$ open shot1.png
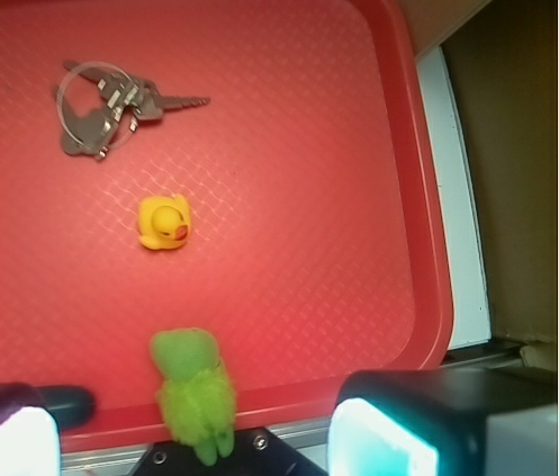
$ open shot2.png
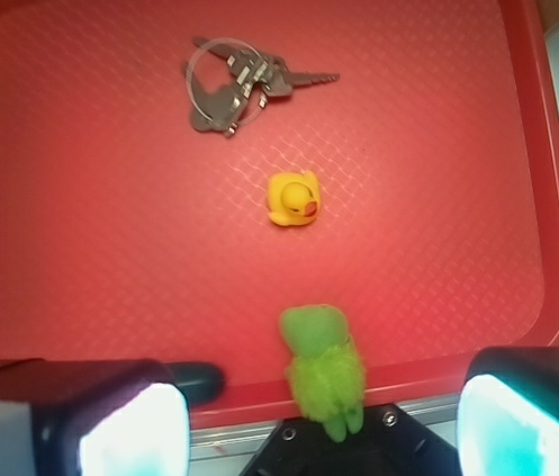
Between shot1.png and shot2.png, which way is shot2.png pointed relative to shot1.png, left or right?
left
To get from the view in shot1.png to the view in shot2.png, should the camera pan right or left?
left
